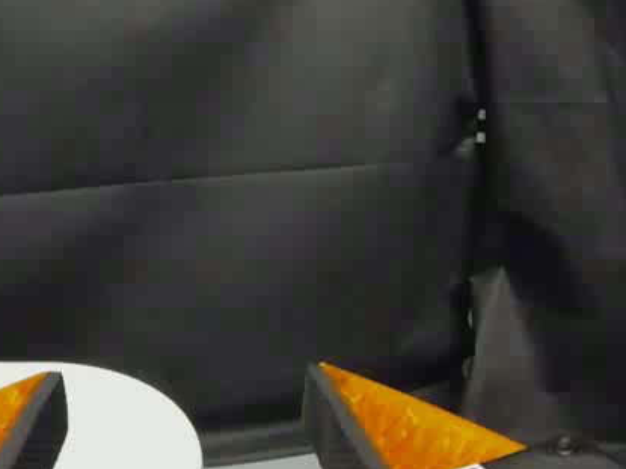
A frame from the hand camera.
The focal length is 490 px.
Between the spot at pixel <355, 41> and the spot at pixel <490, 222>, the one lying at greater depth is the spot at pixel <490, 222>.
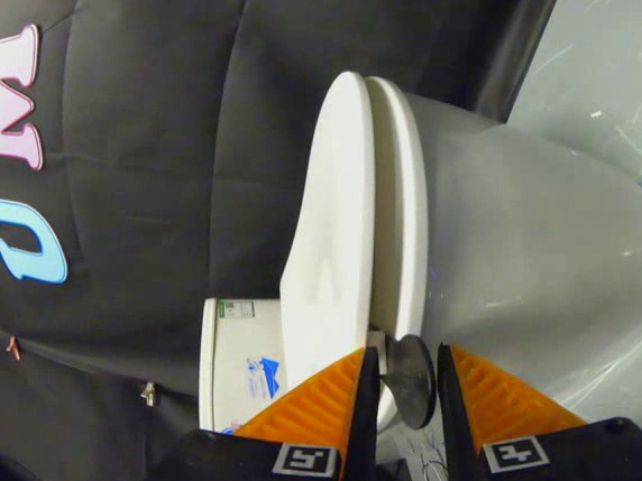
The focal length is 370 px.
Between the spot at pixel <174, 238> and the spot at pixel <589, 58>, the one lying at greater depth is the spot at pixel <174, 238>.
